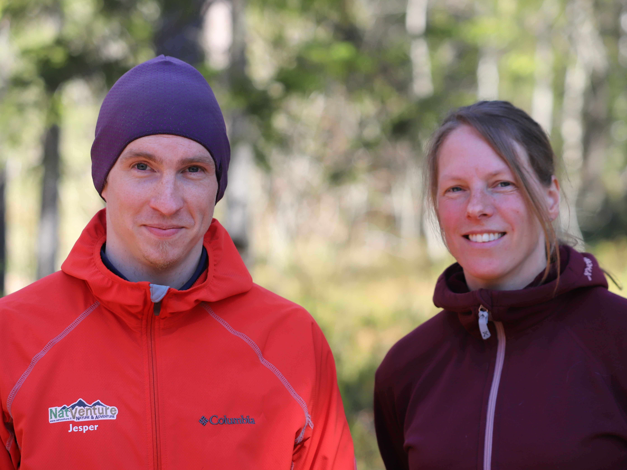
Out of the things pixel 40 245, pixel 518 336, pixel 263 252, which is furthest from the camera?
pixel 263 252

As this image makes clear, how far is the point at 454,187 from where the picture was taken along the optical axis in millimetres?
2755

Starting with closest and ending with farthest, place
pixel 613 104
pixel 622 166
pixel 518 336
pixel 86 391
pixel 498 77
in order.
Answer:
pixel 86 391
pixel 518 336
pixel 498 77
pixel 613 104
pixel 622 166

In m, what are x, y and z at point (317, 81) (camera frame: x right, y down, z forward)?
(0.05, -1.87, 7.38)

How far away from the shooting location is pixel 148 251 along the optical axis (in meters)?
2.27

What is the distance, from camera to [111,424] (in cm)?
207

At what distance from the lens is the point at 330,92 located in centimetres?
1349

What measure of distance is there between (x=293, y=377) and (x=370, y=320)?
8.66 m

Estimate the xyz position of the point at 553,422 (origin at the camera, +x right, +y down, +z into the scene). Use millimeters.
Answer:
(912, 712, 2312)

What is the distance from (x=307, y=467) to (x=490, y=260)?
45.3 inches

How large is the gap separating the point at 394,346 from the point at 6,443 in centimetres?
174

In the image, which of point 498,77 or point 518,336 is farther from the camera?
point 498,77

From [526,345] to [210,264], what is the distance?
1.35 meters

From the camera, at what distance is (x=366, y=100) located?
1138cm

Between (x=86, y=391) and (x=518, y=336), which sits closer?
(x=86, y=391)

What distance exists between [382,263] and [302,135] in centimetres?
466

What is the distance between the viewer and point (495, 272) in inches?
103

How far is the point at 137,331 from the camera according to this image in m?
2.22

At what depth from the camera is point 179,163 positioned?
7.51 feet

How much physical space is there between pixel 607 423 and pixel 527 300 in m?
0.53

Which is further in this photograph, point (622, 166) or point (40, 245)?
point (622, 166)

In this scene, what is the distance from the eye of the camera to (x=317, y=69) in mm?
7851

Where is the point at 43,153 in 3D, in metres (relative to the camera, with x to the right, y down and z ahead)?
(-4.24, -1.28, 9.39)
